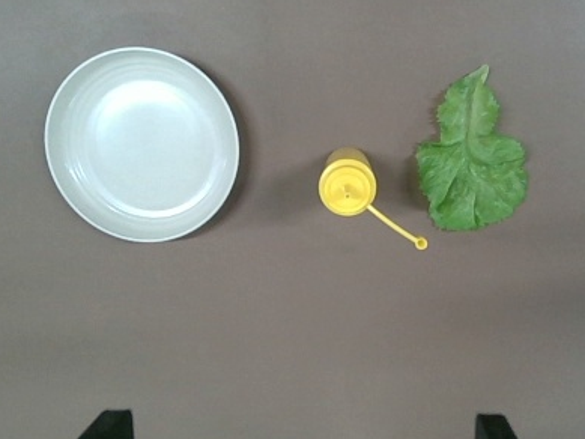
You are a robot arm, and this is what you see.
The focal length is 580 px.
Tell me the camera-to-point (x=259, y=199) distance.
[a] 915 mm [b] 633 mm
[b] 633 mm
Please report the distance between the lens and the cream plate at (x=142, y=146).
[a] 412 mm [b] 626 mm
[b] 626 mm
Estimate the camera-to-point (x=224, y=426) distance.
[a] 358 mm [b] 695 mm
[b] 695 mm
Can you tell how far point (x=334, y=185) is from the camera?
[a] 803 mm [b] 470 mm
[b] 470 mm
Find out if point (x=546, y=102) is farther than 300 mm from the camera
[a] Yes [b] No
[a] Yes
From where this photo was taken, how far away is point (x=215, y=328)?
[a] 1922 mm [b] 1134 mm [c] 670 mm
[c] 670 mm
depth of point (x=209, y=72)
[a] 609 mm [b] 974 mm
[a] 609 mm
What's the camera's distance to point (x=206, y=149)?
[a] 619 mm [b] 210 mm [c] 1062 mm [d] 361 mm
[a] 619 mm
